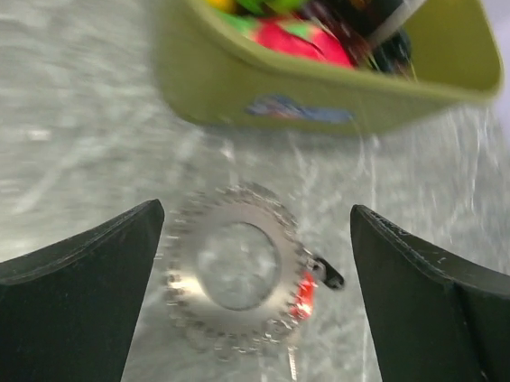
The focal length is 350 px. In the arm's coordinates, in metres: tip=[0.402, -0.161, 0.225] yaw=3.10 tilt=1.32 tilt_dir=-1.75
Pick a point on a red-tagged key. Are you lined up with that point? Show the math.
Red-tagged key: at (302, 309)
Going straight down, the gripper lands at: (152, 265)
Error right in the image ≈ 0.160 m
Error up in the image ≈ -0.032 m
Image right, in the arm's axes = (cos(yaw), sin(yaw)) = (cos(3.10), sin(3.10)) = (-0.999, 0.042)
Image up, in the arm's axes = (-sin(yaw), cos(yaw)) = (-0.042, -0.999)
Move = error right * image right + error up * image up = 0.160 * (-0.999, 0.042) + (-0.032) * (-0.042, -0.999) = (-0.158, 0.039) m
Goal = tip + move = (0.402, -0.161) + (-0.158, 0.039) = (0.244, -0.122) m
Length of the move = sqrt((-0.158)^2 + 0.039^2) = 0.163 m
Lined up (within 0.02 m)? 0.163 >= 0.02, so no
